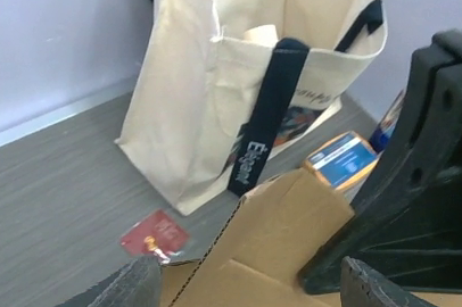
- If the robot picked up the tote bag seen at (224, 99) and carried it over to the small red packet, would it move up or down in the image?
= down
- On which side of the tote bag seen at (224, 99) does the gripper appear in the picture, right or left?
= right
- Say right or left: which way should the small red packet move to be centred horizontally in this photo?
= right
